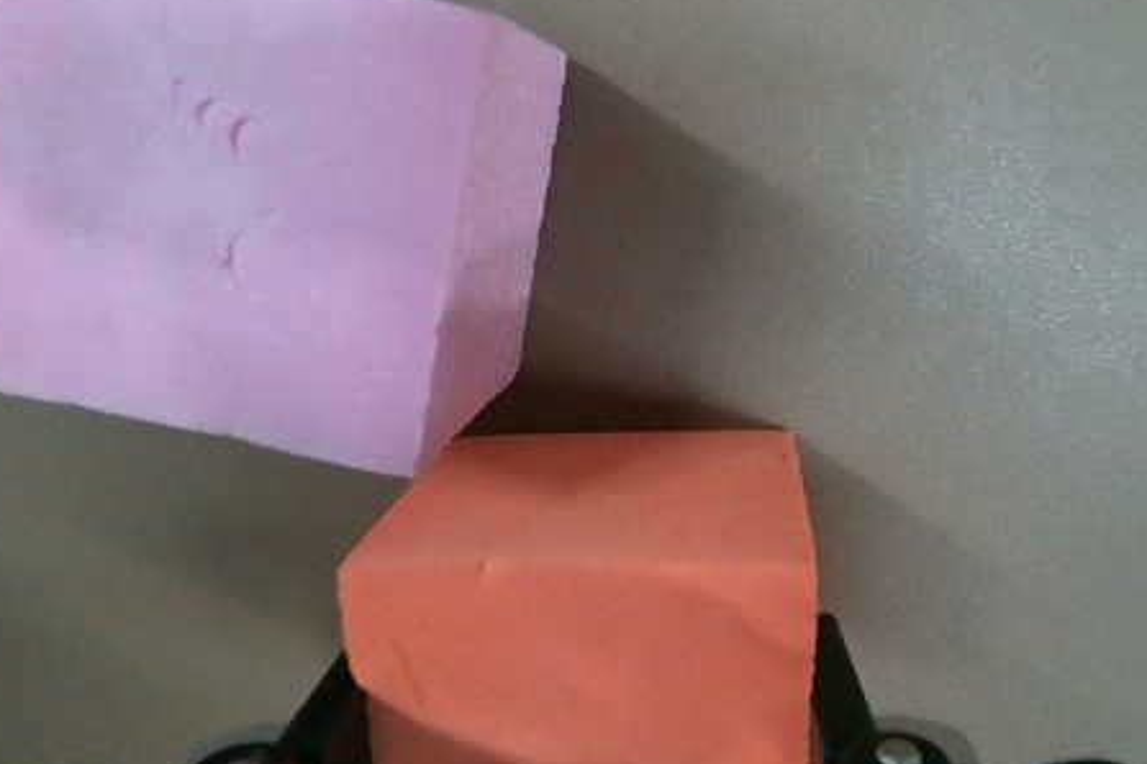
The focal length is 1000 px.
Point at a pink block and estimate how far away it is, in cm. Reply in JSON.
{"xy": [257, 193], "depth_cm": 12.1}
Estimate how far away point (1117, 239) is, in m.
0.17
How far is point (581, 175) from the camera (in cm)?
17.8
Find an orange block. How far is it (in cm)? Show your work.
Location: (576, 611)
Edges: (352, 667), (812, 667)
Size in pixels = 812 − 352 = 460 px
Actual size ≈ 6.1 cm
Depth = focal length × actual size ÷ size in pixels = 1000 × 6.1 ÷ 460 = 13.3 cm
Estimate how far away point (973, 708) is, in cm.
18.6
